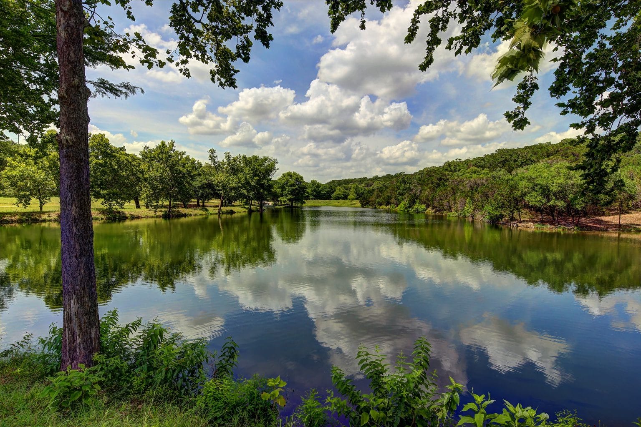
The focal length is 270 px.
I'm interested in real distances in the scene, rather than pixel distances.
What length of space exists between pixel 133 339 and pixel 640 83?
35.6 feet

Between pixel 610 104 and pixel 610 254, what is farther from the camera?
pixel 610 254

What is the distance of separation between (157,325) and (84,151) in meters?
3.88

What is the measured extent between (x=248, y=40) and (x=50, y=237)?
1241 inches

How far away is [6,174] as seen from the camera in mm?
35344

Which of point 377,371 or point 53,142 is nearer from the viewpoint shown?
point 377,371

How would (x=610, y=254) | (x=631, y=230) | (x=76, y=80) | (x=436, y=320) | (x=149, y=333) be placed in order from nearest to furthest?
(x=76, y=80) → (x=149, y=333) → (x=436, y=320) → (x=610, y=254) → (x=631, y=230)

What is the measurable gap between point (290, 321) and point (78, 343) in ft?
21.2

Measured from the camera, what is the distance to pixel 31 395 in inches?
168

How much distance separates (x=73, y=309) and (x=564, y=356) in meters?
12.6

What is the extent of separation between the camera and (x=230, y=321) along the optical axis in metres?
10.0

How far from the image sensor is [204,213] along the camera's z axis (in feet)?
194

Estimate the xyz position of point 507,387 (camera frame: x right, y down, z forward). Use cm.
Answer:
(472, 440, 688)

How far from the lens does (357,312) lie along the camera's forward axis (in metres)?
11.0

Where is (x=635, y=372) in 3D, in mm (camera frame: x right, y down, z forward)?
(8802, 4445, 7586)

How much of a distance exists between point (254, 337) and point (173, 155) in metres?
50.5

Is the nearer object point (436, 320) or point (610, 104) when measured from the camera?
point (610, 104)

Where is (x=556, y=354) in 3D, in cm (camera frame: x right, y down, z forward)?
(733, 439, 844)

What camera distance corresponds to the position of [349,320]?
10281 mm

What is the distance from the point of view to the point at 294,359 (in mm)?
7699

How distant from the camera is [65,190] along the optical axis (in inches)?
180

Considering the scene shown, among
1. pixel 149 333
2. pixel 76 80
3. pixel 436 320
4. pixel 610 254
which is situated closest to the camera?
pixel 76 80

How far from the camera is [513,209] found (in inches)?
1951
